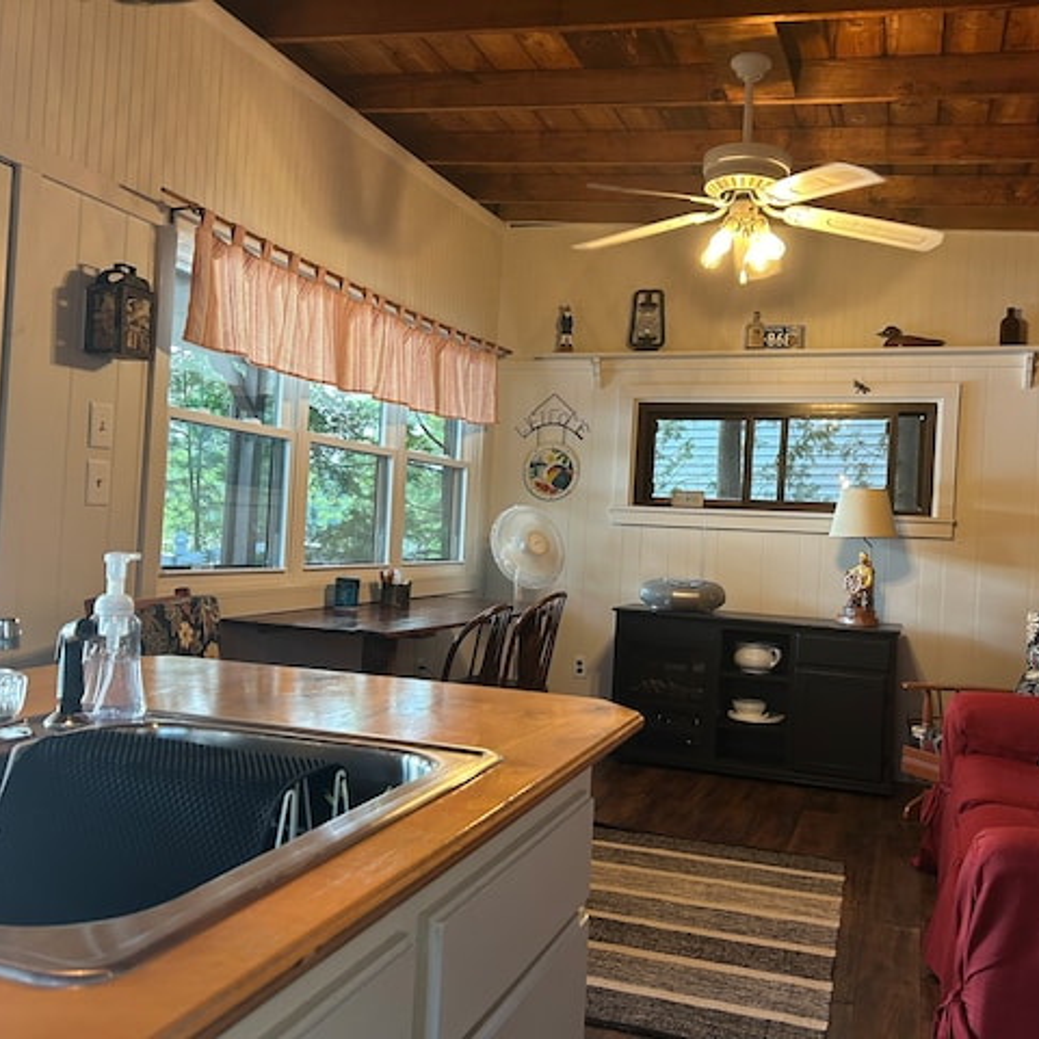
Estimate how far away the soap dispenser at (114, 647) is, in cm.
145.3
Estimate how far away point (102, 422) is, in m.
3.119
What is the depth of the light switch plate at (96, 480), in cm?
311.5
